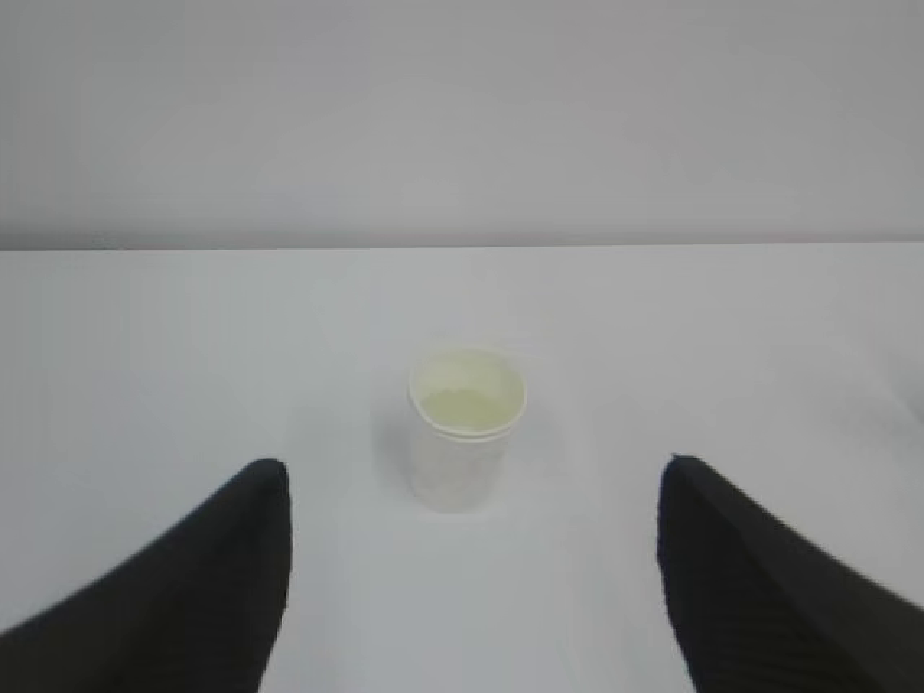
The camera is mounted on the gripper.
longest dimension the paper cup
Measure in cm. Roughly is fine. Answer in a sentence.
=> I make the paper cup about 10cm.
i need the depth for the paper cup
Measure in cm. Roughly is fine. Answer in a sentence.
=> Its depth is about 45cm.
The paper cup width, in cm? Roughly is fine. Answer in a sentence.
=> That'd be about 6cm.
